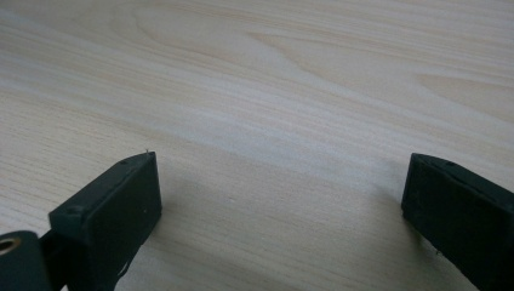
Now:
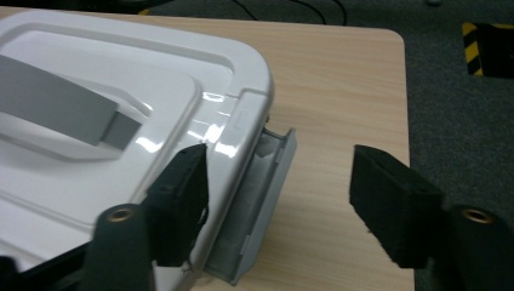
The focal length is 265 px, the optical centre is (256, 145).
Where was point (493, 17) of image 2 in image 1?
out of view
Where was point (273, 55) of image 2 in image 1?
out of view
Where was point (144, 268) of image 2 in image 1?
on the gripper
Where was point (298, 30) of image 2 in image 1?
out of view
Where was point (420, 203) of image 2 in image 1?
on the gripper
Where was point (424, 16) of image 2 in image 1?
out of view
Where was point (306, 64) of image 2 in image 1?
out of view
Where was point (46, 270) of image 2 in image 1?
on the gripper
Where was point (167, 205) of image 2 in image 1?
on the gripper
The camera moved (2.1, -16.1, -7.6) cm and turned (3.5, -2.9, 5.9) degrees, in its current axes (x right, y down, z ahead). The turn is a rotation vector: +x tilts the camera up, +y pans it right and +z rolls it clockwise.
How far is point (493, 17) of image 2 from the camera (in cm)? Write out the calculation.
In image 1: out of view, so can't triangulate
Depth by eye ≈ 127.7 cm
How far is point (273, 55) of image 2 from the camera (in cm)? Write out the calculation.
In image 1: out of view, so can't triangulate
Depth by eye ≈ 35.7 cm
